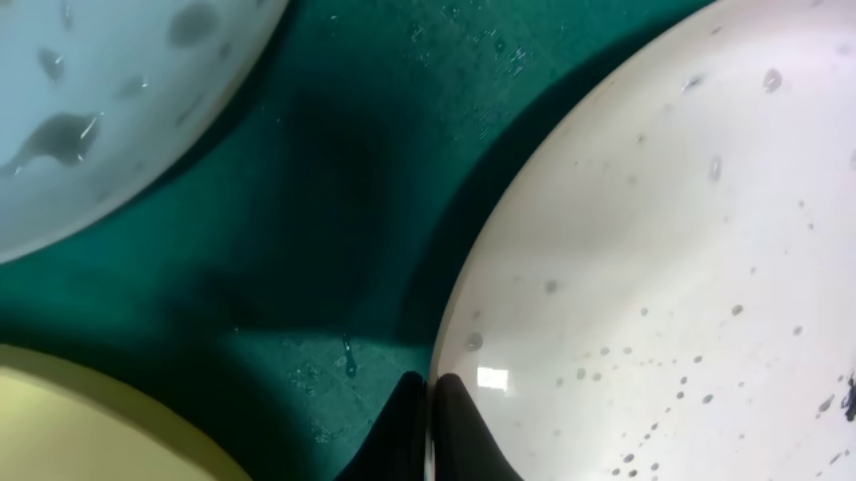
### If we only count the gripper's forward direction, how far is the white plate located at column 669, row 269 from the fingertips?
0.9 in more.

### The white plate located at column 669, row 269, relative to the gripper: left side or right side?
Hmm, right.

